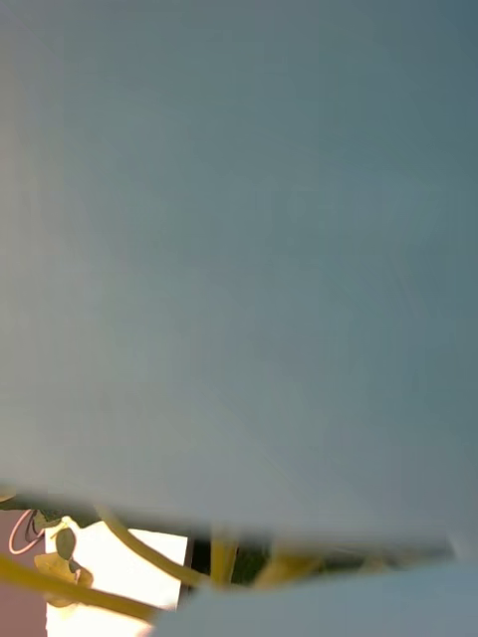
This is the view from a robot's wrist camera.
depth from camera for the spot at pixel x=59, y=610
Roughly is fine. I'd say 517 mm.
